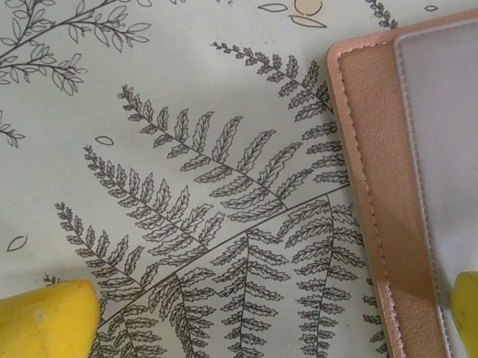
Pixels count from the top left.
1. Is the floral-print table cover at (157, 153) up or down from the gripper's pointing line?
Move up.
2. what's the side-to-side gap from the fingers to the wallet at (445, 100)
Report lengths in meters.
My estimate is 0.046 m to the right.
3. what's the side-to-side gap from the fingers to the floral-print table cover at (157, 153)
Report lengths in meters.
My estimate is 0.032 m to the left.
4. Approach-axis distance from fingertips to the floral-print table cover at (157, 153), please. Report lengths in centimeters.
2.1 cm from the fingertips.
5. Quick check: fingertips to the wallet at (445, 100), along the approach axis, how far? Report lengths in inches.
About 0.9 in.
